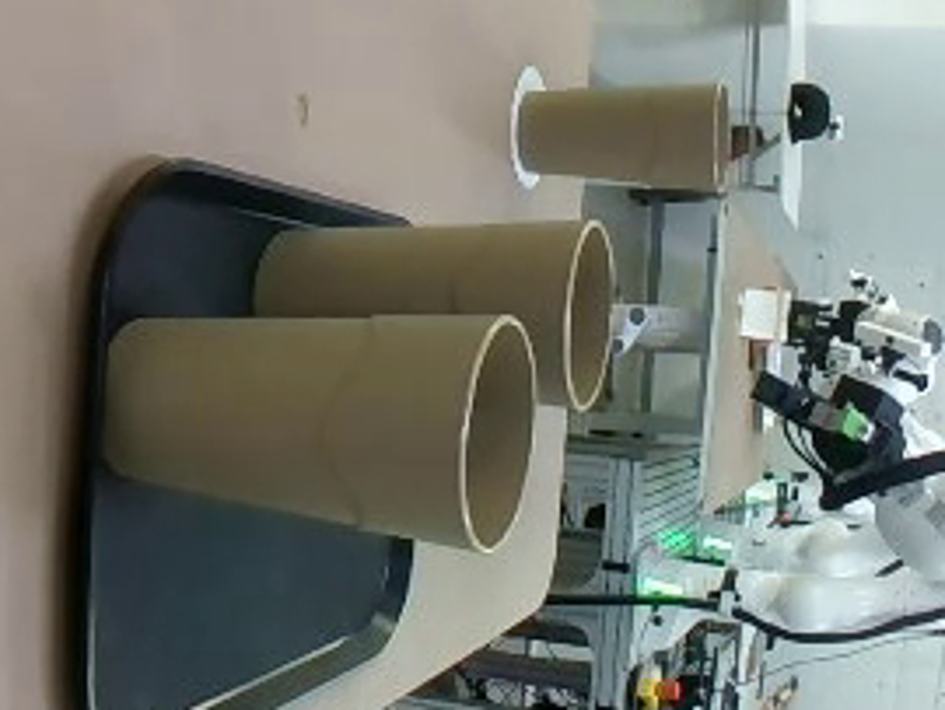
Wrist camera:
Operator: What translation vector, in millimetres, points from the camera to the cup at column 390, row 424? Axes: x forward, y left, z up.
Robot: (427, 23, -11)
